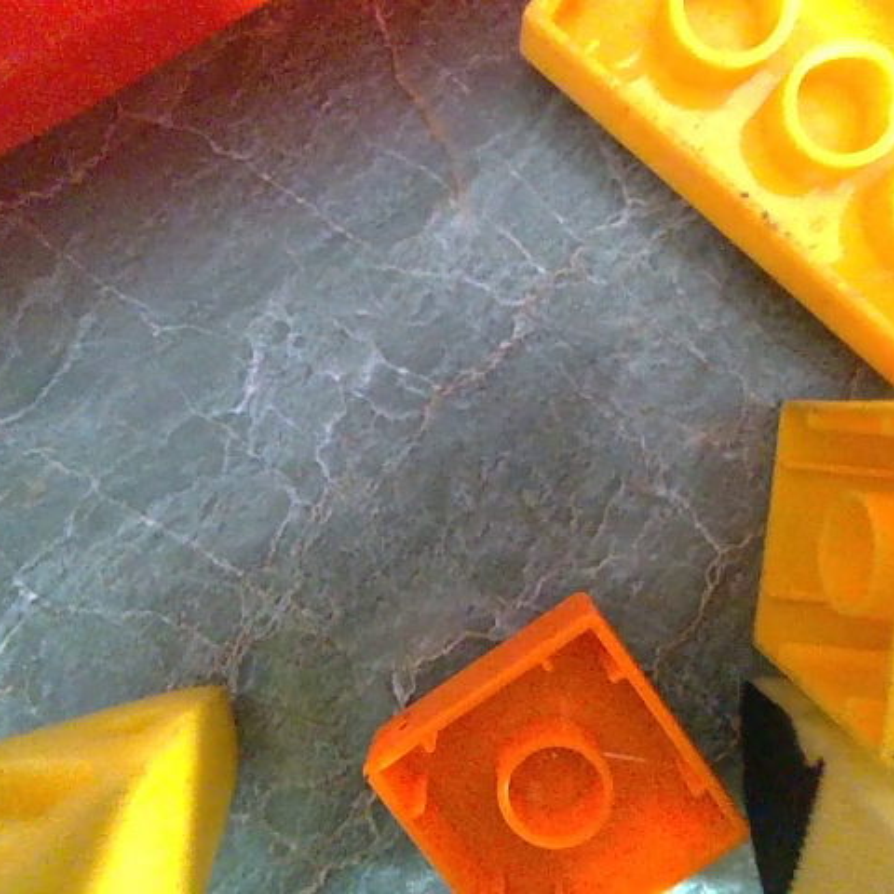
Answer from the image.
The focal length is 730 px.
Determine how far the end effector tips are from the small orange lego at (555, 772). The small orange lego at (555, 772) is located 1.2 centimetres from the end effector's fingertips.
